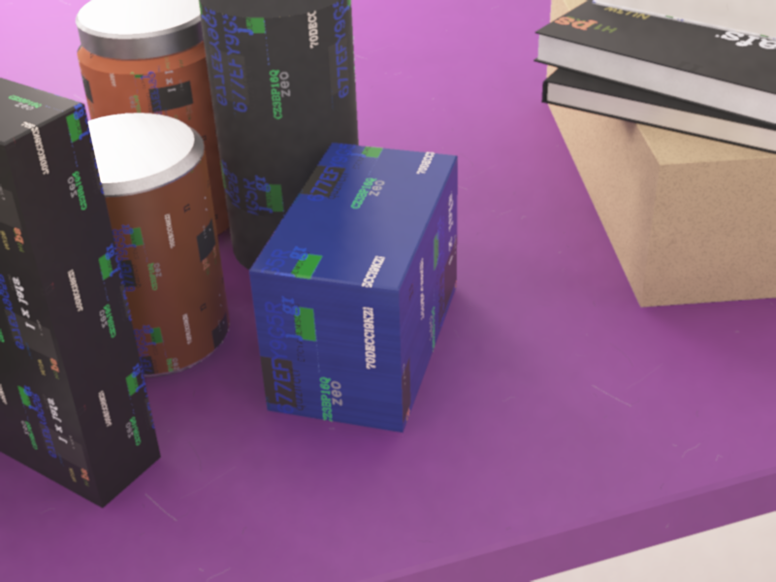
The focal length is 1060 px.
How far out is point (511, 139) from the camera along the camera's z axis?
2.327 ft

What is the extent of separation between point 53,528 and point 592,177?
0.366m

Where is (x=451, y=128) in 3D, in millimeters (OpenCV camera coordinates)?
(43, -111, 724)

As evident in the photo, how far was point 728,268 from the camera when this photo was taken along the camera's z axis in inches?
21.37

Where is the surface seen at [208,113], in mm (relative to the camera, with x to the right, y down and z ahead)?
(-97, -96, 572)

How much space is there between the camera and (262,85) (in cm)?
51.7

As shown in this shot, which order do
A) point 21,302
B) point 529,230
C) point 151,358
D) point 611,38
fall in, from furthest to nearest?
point 529,230 > point 611,38 > point 151,358 > point 21,302

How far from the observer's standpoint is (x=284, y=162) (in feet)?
1.776

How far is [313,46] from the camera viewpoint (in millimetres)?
511

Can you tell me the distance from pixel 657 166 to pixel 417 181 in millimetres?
115

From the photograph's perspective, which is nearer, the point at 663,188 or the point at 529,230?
the point at 663,188

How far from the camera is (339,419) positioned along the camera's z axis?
1.599ft

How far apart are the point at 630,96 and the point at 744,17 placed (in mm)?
77

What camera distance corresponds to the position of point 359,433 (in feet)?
1.586

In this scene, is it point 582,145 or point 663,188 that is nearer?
point 663,188

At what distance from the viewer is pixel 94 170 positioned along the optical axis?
0.386 metres

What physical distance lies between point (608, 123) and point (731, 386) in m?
0.169
